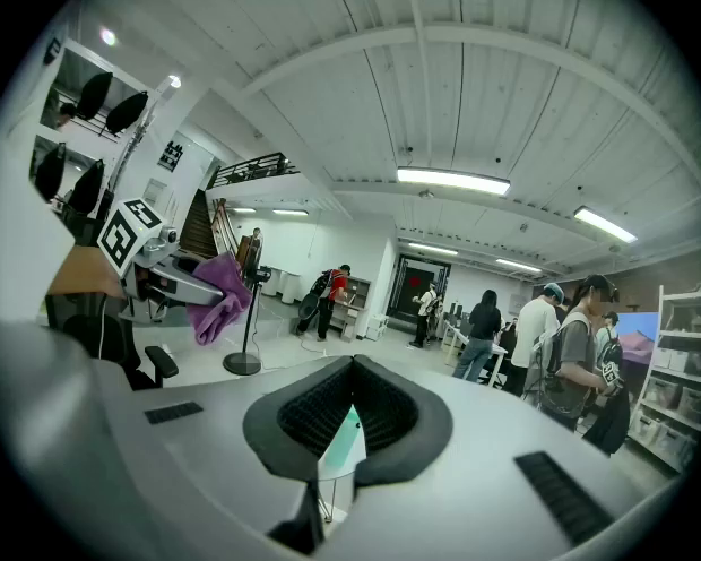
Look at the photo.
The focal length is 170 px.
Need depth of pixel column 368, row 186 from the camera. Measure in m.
2.59 metres.
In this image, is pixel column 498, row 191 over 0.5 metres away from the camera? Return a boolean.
True
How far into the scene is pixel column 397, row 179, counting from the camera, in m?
2.32 metres.
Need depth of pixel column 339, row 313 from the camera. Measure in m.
3.61 metres.
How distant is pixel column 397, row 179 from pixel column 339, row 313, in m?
2.77 metres.
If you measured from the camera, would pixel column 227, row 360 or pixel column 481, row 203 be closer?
Pixel column 227, row 360.
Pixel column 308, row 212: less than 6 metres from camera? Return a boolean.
True
